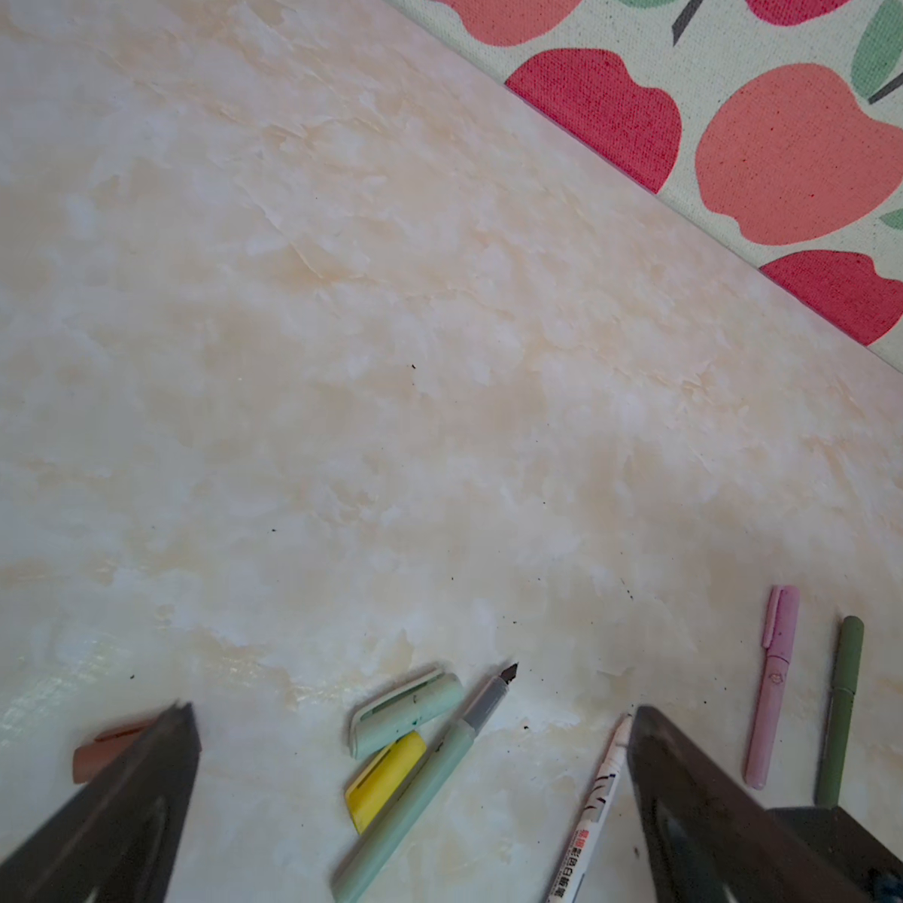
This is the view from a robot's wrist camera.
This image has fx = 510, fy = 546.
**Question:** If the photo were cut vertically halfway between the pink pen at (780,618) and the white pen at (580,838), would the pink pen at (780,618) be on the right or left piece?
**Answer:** right

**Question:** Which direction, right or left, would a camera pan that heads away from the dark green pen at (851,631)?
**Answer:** left

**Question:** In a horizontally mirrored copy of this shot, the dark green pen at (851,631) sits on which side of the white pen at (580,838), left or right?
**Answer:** left

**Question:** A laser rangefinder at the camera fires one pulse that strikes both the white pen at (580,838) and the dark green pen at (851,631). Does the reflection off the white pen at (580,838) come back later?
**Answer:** no

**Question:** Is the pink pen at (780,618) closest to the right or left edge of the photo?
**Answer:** right

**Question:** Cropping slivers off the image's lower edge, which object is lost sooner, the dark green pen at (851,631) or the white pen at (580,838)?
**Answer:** the white pen

